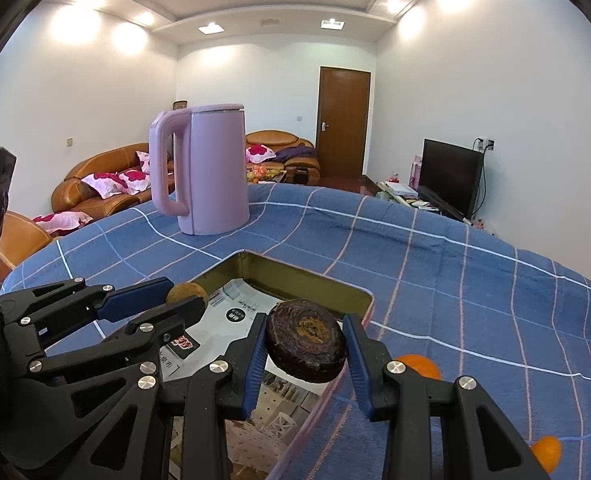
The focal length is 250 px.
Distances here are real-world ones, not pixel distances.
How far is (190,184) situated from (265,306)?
0.772 ft

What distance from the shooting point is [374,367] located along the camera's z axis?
74 millimetres

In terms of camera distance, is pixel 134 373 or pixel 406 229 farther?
pixel 406 229

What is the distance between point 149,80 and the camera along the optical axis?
2776 millimetres

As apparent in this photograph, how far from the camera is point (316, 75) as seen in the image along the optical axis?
3.486 meters

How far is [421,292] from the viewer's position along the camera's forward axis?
266 mm

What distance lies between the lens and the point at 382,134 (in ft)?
10.782

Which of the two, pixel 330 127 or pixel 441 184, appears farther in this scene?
pixel 330 127

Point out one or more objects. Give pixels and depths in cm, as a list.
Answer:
- brown fruit (187,293): 14.3 cm

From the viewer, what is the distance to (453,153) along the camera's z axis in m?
1.361

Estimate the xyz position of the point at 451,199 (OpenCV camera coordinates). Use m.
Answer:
(1.065, -0.297, 1.430)

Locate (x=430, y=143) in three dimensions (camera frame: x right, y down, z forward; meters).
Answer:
(1.065, -0.795, 1.654)

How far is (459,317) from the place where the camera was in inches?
8.82

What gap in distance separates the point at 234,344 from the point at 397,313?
0.654ft

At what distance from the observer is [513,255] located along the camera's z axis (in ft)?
0.834

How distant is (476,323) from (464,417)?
235 mm

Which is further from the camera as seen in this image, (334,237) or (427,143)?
(427,143)

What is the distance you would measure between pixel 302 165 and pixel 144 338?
3.258 metres
